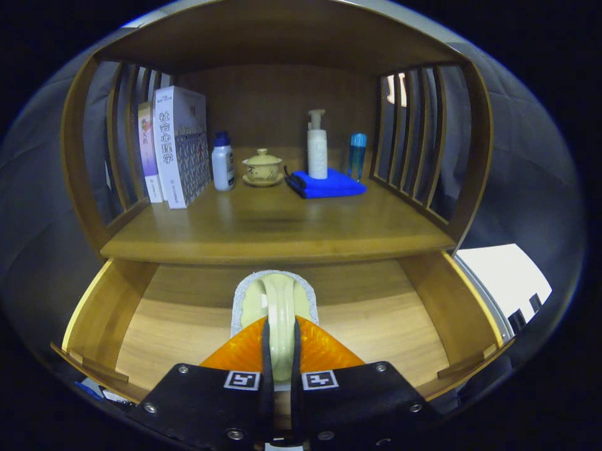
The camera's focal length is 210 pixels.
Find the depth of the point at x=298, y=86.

39.1 cm

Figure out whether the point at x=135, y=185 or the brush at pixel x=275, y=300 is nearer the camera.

The brush at pixel x=275, y=300

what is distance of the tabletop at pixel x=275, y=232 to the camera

26.3 cm

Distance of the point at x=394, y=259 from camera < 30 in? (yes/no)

Yes

